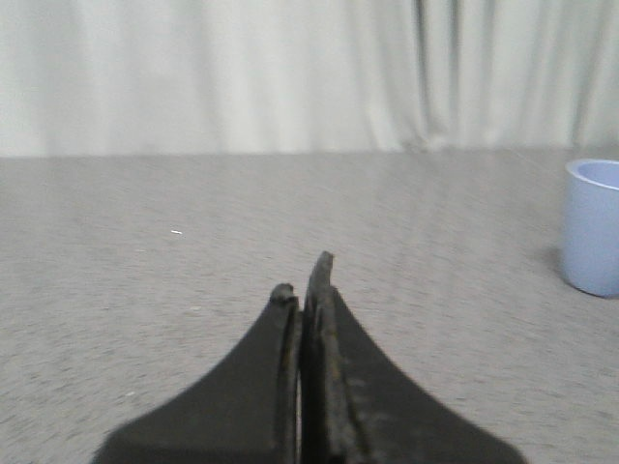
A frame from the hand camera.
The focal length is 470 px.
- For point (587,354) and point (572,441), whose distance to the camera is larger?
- point (587,354)
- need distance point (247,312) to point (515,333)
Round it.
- about 9 in
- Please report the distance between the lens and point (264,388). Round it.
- about 3 in
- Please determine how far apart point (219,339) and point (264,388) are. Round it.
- about 12 in
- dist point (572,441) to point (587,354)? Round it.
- about 4 in
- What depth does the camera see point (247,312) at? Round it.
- about 16 in
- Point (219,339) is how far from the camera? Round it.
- about 14 in
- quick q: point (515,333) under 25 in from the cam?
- yes
